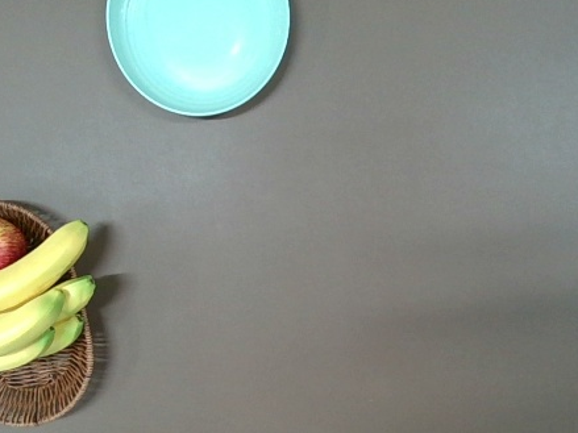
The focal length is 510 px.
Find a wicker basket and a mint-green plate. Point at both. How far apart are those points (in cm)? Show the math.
Wicker basket: at (17, 391), depth: about 64.7 cm
Mint-green plate: at (198, 37), depth: about 56.3 cm
Gap in the image plane: about 47.8 cm
Depth gap = 64.7 - 56.3 = 8.4 cm
Distance = sqrt(gap in the image plane^2 + depth gap^2) = sqrt(47.8^2 + 8.4^2) = 48.5 cm
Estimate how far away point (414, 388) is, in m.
0.633
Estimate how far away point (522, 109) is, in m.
0.566
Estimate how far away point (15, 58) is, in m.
0.581
